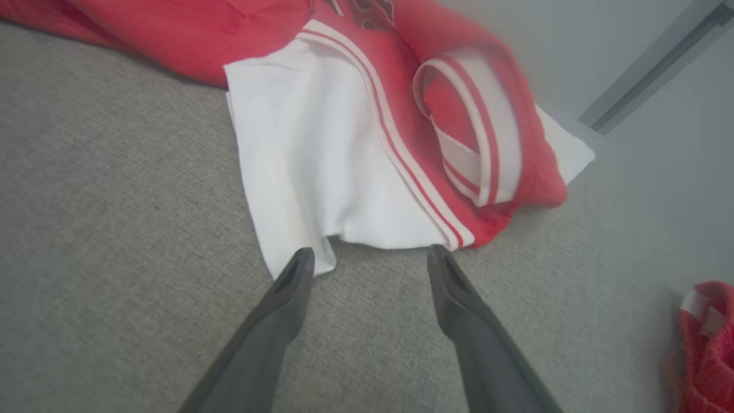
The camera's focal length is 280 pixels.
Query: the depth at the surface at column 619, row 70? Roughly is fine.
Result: 46 centimeters.
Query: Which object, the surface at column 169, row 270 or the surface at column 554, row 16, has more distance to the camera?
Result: The surface at column 554, row 16.
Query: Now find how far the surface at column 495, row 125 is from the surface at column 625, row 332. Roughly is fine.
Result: 14 centimeters.
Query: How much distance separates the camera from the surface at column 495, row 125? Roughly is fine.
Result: 12 centimeters.
